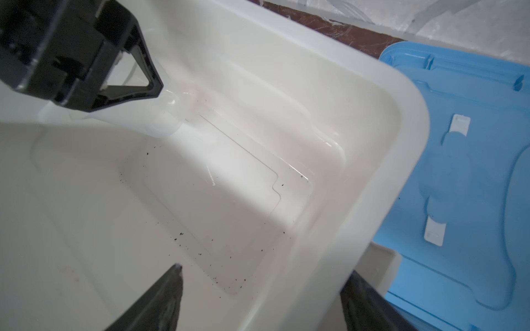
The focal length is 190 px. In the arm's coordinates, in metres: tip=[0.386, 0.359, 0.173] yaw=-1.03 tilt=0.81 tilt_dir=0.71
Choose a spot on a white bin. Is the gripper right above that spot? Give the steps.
White bin: pixel (258, 198)
Spot straight below the gripper: (276, 249)
Gap right in the image ≈ -0.023 m
Gap up in the image ≈ 0.063 m
Image right, in the arm's axes = (cos(yaw), sin(yaw)) = (cos(-1.03), sin(-1.03)) = (0.515, -0.857)
Image up, in the arm's axes = (-sin(yaw), cos(yaw)) = (0.857, 0.515)
Move = gap right * image right + gap up * image up = -0.023 * (0.515, -0.857) + 0.063 * (0.857, 0.515) = (0.042, 0.052) m
New position = tip + move = (0.386, 0.359) + (0.042, 0.052) = (0.428, 0.411) m
Length of the move = sqrt(0.042^2 + 0.052^2) = 0.067 m
Lined up (within 0.02 m)? 0.067 >= 0.02, so no
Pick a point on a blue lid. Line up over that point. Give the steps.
Blue lid: pixel (461, 284)
Spot straight below the gripper: (276, 249)
Gap right in the image ≈ 0.199 m
Gap up in the image ≈ -0.031 m
Image right, in the arm's axes = (cos(yaw), sin(yaw)) = (cos(-1.03), sin(-1.03)) = (0.515, -0.857)
Image up, in the arm's axes = (-sin(yaw), cos(yaw)) = (0.857, 0.515)
Move = gap right * image right + gap up * image up = 0.199 * (0.515, -0.857) + (-0.031) * (0.857, 0.515) = (0.076, -0.187) m
New position = tip + move = (0.386, 0.359) + (0.076, -0.187) = (0.462, 0.172) m
Length of the move = sqrt(0.076^2 + (-0.187)^2) = 0.202 m
Lined up before moving (within 0.02 m)? 0.202 >= 0.02, so no
